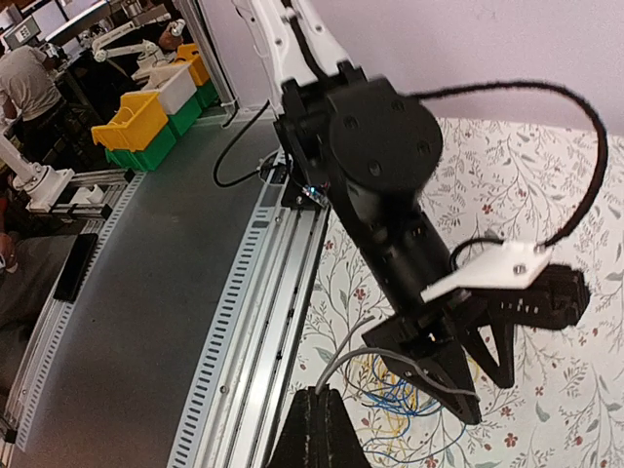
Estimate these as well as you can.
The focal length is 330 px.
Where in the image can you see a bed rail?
I can't answer that: there isn't a bed rail in the photo.
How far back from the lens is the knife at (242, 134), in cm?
I can't tell, because I don't see any knife.
Between the aluminium rail at (263, 292) and the surface at (547, 40), what's the distance, in cm?
approx. 68.3 centimeters
